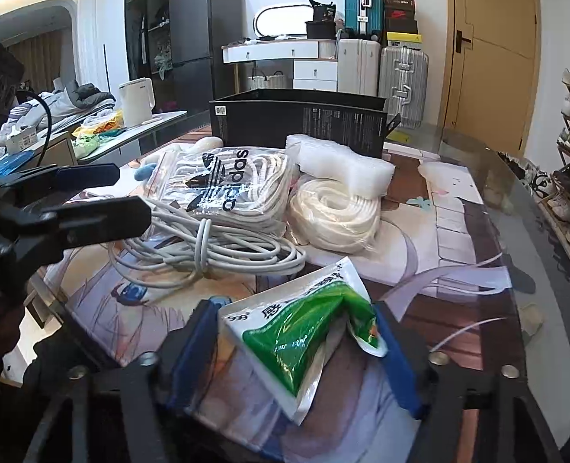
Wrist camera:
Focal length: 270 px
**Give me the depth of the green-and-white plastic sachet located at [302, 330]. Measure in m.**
About 0.110m

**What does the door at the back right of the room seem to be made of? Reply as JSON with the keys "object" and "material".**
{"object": "door", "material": "wood"}

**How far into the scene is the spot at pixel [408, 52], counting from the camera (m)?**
About 1.559m

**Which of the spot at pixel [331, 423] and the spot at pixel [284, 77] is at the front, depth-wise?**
The spot at pixel [331, 423]

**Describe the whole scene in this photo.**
A gripper with dark fingers reaches over a round table with a colourful picture on its surface. On the table are a crumpled green and white packet, bundles of pale cord or cable, a clear plastic packet with adidas lettering, a white object and a black open-topped box. Behind it is a cluttered room with suitcases, white drawers, a wooden door and shelves of shoes on the right.

